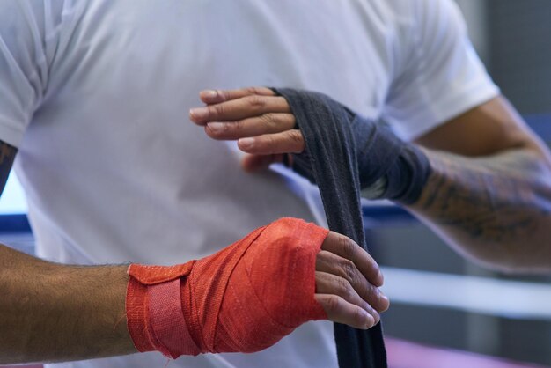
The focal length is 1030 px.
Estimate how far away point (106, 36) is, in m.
1.04
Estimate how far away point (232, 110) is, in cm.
101.9
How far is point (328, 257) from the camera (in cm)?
89.7
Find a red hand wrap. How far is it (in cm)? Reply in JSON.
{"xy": [228, 294], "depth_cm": 89.2}
